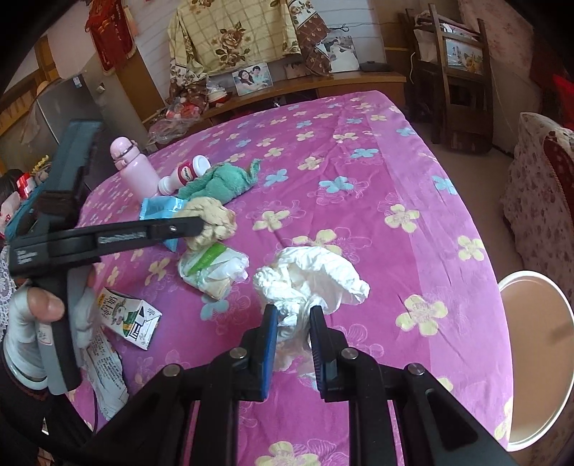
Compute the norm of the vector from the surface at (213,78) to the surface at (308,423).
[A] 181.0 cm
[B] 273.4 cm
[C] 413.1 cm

[A]

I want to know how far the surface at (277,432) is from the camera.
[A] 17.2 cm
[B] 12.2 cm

[B]

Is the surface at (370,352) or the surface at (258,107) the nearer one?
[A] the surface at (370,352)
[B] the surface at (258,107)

[A]

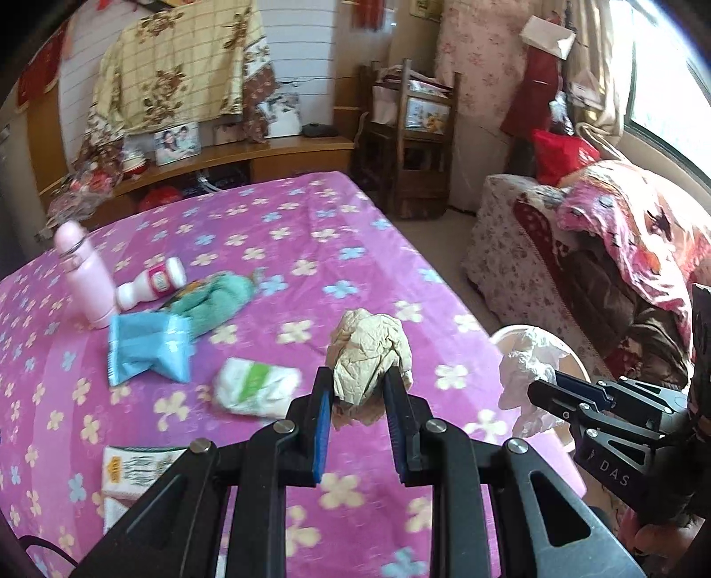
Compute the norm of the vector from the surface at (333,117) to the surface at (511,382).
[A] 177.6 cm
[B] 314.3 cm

[A]

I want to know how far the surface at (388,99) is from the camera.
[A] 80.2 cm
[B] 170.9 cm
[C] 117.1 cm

[C]

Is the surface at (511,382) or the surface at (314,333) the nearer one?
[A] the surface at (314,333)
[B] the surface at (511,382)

[B]

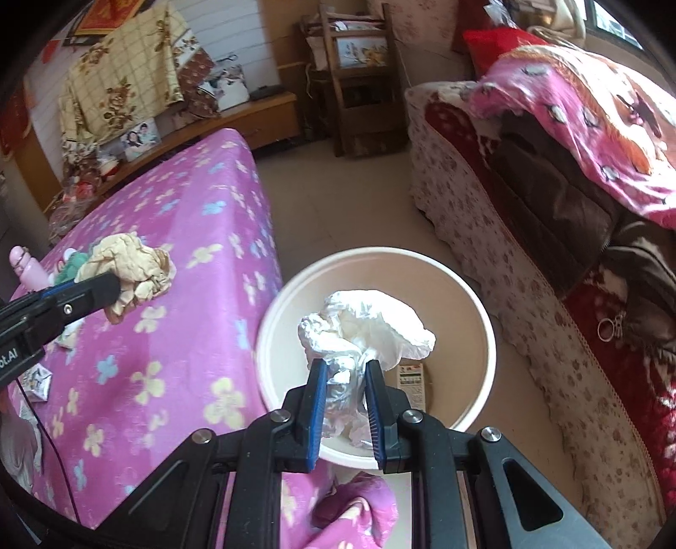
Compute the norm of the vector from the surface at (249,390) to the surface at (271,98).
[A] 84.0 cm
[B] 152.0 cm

[B]

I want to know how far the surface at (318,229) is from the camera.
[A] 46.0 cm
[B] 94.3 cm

[B]

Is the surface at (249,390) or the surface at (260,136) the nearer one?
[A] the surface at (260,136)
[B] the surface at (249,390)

[B]

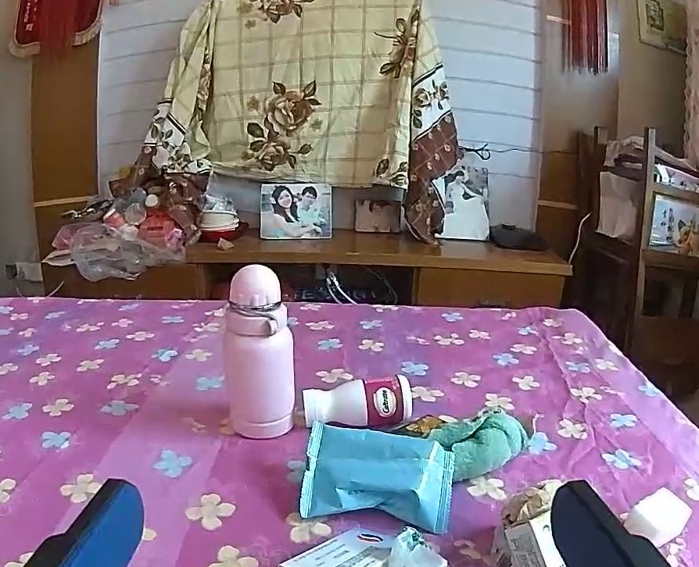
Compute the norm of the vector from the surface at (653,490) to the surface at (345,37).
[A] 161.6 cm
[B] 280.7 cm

[A]

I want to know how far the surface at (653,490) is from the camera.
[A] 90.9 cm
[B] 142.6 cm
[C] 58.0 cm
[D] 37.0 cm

[D]

